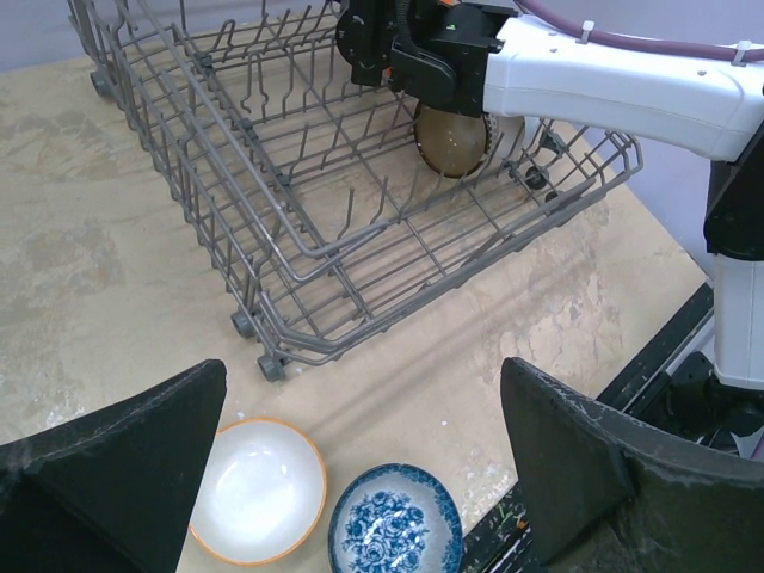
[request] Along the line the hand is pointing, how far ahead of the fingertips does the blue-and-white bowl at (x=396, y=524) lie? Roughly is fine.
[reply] 5 cm
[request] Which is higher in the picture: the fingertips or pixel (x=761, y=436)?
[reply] the fingertips
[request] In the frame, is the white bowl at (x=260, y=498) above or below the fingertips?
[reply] below
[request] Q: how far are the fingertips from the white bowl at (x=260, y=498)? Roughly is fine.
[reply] 32 cm
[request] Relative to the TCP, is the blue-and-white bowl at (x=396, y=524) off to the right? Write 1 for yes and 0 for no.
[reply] 1
